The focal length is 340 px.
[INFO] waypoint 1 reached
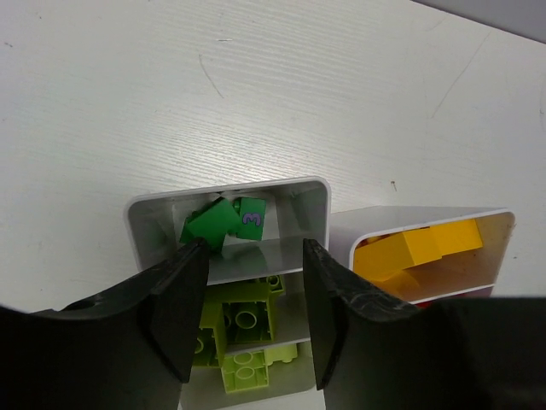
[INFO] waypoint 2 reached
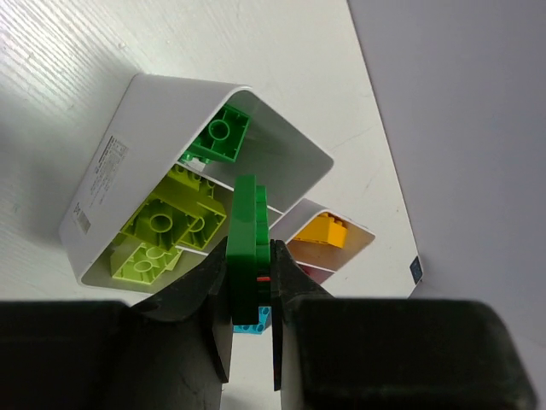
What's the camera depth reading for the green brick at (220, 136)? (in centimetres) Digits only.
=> 21.0
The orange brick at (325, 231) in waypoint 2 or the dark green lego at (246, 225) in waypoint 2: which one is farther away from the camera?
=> orange brick
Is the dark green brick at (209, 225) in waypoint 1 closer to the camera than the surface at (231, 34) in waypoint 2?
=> Yes
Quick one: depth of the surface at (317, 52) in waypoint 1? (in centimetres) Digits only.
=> 29.2
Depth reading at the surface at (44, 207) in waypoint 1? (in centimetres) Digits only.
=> 26.4
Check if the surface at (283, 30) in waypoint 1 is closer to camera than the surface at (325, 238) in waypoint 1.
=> No
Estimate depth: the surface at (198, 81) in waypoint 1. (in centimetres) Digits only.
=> 27.8
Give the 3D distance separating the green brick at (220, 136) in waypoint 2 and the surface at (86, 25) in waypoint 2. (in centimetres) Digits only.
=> 11.8
